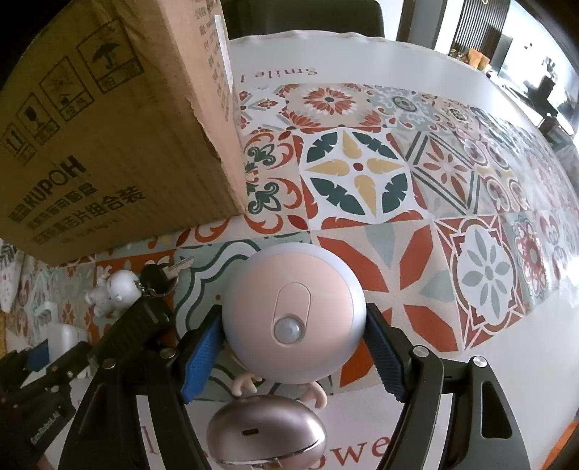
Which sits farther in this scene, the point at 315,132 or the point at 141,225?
the point at 315,132

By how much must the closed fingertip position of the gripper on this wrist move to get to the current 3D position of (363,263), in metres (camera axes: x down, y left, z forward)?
(-0.028, -0.042, 0.001)

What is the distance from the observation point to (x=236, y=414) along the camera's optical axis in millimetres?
82

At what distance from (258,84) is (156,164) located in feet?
0.679

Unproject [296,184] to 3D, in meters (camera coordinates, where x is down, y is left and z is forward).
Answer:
(-0.045, -0.003, 0.152)

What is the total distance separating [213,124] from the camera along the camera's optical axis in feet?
0.257

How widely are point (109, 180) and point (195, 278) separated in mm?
79

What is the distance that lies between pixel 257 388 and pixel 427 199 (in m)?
0.173

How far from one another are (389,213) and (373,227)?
18mm

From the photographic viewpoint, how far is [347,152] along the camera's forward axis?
0.532ft

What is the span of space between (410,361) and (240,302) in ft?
0.245

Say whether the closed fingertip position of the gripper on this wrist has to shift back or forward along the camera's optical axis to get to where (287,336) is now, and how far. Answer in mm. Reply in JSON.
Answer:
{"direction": "back", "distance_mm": 40}

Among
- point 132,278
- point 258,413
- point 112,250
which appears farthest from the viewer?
point 112,250

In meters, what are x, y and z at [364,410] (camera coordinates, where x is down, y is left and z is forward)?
(0.093, -0.041, 0.099)

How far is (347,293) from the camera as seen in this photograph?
0.315 ft

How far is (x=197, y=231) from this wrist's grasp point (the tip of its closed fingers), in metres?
0.082

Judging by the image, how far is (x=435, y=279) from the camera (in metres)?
0.124

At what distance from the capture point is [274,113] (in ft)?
0.602

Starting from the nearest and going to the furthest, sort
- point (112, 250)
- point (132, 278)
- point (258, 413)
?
point (258, 413) < point (132, 278) < point (112, 250)

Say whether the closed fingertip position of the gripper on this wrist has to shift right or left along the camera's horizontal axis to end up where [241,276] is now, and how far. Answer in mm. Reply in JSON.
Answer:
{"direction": "left", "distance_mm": 25}

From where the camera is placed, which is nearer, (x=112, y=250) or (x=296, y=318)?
(x=296, y=318)

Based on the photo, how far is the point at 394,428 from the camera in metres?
0.092

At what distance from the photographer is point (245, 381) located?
0.316 ft

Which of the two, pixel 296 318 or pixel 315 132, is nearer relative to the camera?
pixel 296 318

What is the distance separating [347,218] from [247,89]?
0.650ft

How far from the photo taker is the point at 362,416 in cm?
9.8

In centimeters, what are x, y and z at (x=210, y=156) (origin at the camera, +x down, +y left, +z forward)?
(-3.9, 3.4, 8.3)
